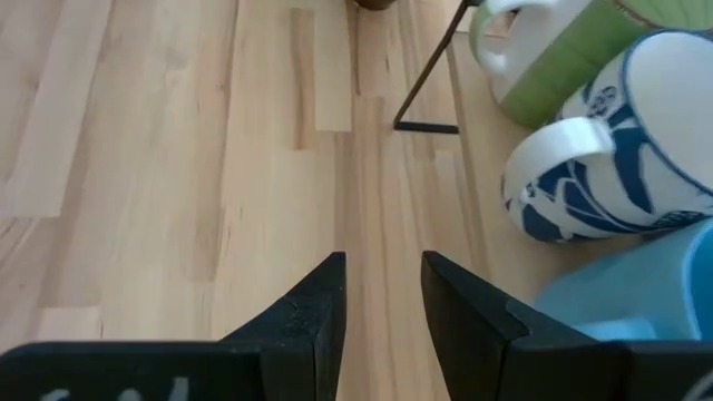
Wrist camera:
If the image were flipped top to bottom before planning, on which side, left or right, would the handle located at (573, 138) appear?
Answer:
right
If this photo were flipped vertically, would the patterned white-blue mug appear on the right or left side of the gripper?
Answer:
right
